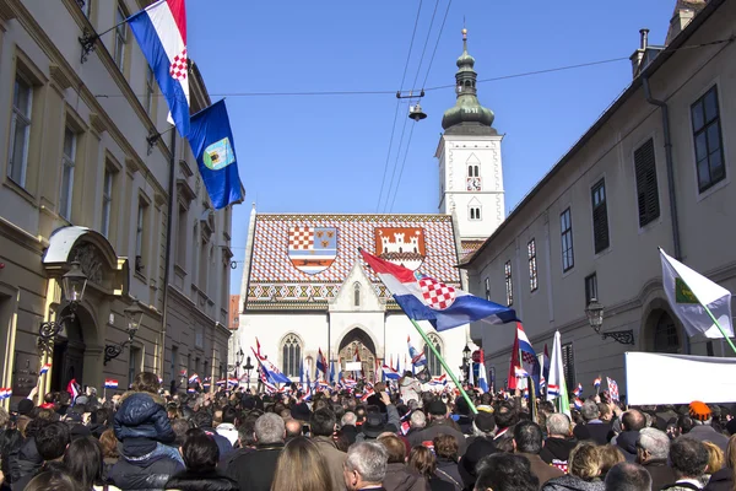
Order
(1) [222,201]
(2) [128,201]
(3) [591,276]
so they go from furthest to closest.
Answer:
1. (3) [591,276]
2. (2) [128,201]
3. (1) [222,201]

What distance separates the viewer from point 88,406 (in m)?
9.59

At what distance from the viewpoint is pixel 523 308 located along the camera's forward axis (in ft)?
98.0

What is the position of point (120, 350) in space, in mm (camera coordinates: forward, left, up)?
(16234, 5293, -2246)

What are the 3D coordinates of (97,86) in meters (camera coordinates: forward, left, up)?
(15.04, 5.37, 3.15)

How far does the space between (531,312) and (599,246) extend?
298 inches

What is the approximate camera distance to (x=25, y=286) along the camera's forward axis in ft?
38.4

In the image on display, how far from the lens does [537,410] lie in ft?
32.7

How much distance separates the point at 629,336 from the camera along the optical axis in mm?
18797

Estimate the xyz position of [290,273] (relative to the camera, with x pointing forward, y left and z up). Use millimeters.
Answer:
(61125, 6280, -2225)

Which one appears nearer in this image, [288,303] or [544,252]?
[544,252]

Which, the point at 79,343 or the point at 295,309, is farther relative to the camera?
the point at 295,309

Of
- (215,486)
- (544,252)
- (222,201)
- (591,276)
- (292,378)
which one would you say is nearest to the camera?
(215,486)

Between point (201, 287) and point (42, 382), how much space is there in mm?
15998

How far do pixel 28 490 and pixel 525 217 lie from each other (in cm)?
2728

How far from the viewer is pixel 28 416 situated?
300 inches

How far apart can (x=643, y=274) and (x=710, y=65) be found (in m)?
5.35

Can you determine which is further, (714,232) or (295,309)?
(295,309)

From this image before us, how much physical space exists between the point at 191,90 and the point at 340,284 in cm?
3662

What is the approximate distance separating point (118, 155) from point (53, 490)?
48.2ft

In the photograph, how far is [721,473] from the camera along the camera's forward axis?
4684 millimetres

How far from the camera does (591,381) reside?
71.2ft

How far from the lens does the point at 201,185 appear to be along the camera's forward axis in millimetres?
27922
